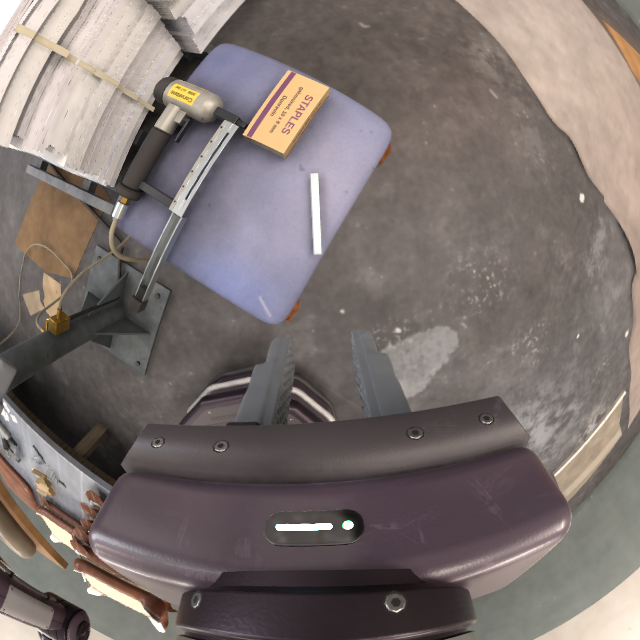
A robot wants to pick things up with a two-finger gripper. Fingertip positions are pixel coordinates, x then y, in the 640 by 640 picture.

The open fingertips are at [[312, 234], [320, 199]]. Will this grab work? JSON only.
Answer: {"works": false, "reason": "too_narrow"}

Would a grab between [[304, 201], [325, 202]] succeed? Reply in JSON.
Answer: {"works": true}

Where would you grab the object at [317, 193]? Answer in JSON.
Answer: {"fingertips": [[304, 213], [328, 212]]}

